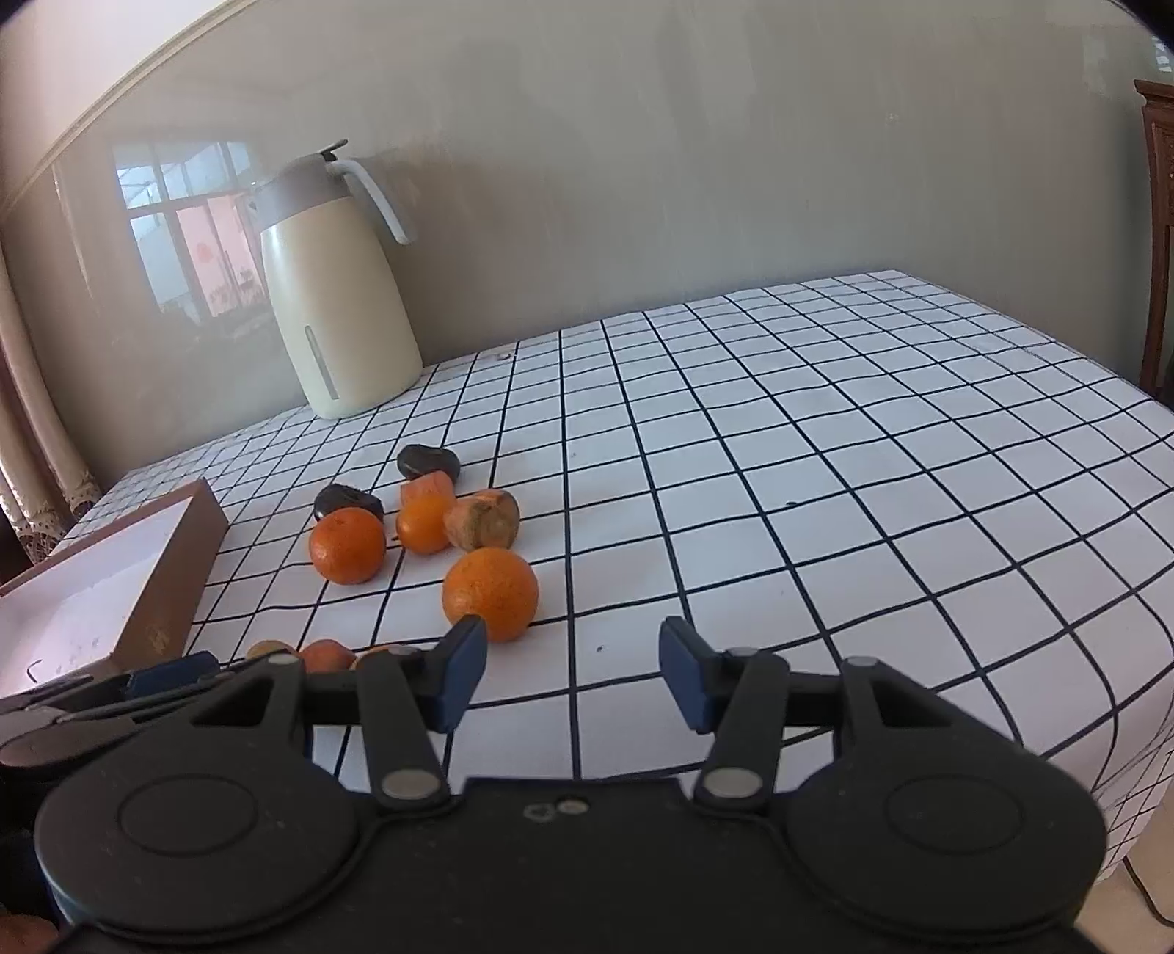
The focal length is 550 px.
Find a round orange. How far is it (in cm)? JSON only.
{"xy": [491, 584], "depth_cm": 20.6}
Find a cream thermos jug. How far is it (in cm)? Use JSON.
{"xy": [340, 312], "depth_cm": 46.7}
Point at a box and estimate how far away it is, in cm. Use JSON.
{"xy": [111, 604], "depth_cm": 31.7}
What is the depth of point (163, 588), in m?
0.26
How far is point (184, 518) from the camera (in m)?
0.31
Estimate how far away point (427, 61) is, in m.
0.43
